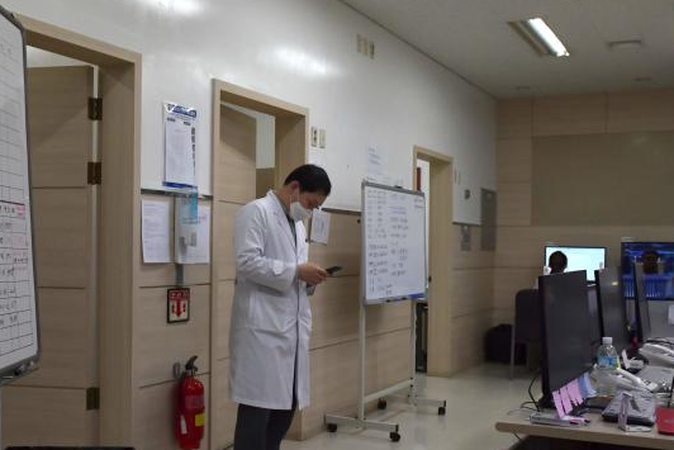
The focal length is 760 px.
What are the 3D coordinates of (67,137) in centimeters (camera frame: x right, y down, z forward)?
(-123, -40, 343)

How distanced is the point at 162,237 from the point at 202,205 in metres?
0.37

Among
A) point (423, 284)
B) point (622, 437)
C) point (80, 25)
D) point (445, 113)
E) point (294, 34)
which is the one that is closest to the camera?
point (622, 437)

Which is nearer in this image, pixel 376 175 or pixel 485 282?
pixel 376 175

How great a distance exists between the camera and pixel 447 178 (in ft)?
23.5

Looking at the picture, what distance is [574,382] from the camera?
7.98 feet

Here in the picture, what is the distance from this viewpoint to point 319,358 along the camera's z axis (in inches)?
194

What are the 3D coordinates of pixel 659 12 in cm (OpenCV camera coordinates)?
(234, -154, 567)

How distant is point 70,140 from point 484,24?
3613mm

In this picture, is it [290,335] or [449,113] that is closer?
[290,335]

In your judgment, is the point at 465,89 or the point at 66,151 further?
the point at 465,89

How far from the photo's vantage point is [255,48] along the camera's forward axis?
435 cm

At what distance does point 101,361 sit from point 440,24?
380 cm

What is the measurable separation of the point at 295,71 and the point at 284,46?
179 millimetres

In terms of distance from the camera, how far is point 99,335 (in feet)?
11.2

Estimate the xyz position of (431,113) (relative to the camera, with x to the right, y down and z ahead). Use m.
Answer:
(0.84, -0.99, 6.86)

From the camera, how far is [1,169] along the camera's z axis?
6.51 ft

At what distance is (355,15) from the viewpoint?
554cm

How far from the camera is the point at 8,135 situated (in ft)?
6.71

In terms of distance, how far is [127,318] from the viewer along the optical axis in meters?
3.35

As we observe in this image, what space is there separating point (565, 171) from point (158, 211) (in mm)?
5958

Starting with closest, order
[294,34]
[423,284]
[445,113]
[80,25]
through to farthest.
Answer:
[80,25] < [294,34] < [423,284] < [445,113]

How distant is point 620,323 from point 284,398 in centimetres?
149
